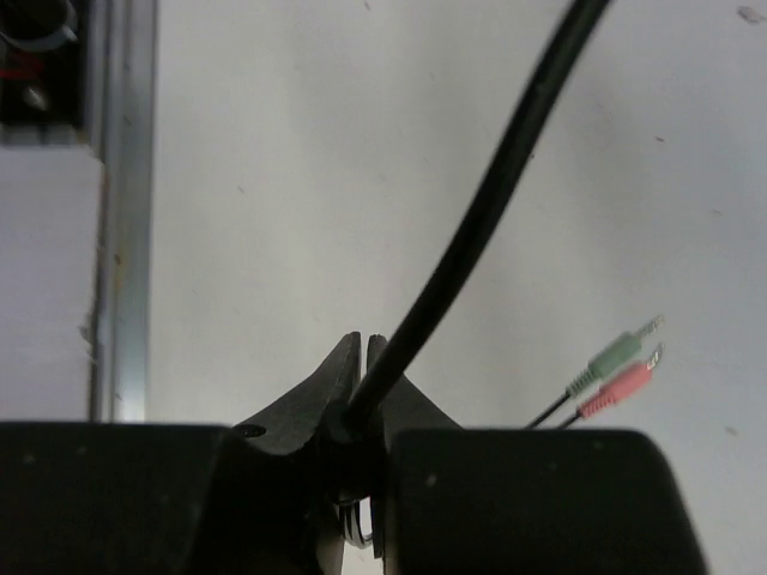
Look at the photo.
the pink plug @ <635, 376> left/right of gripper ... right
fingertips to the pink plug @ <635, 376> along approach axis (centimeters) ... 11.7
